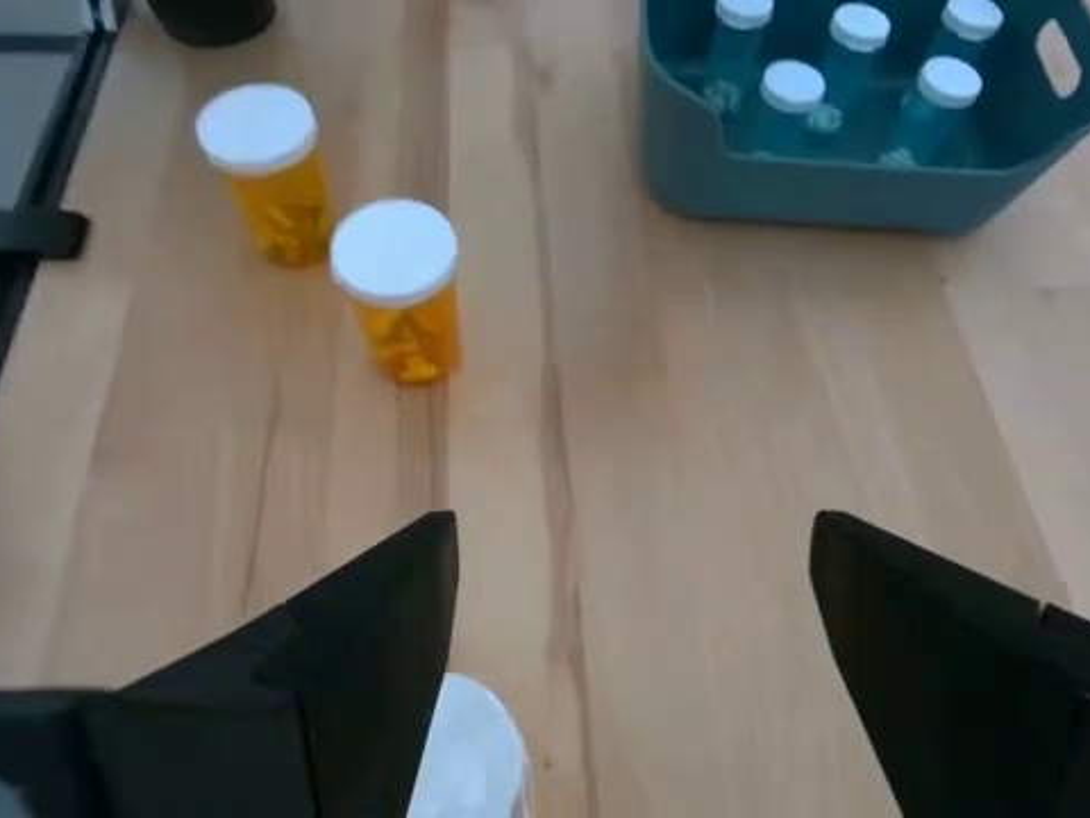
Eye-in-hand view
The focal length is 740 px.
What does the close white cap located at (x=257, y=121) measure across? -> 46 mm
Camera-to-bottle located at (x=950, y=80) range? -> 323 mm
